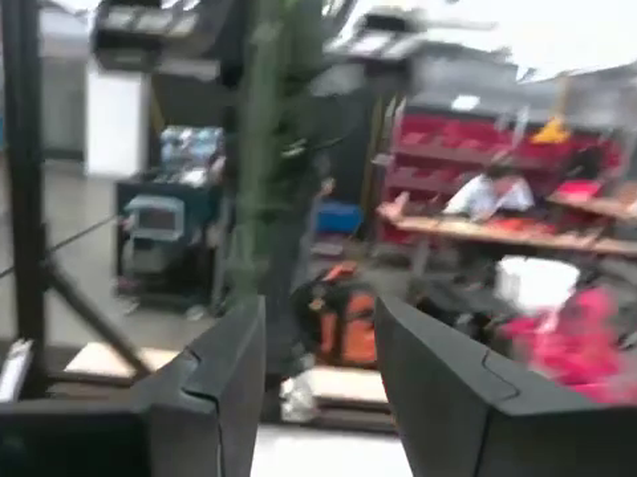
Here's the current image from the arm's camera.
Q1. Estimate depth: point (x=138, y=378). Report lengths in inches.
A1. 24.6 in.

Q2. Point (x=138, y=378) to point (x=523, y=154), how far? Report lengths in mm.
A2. 4232 mm.

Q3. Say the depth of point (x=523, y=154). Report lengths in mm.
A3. 4131 mm.

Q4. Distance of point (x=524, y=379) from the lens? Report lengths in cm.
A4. 6.9 cm.

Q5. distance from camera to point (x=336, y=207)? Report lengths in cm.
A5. 392.6 cm.

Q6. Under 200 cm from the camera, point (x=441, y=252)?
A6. No.

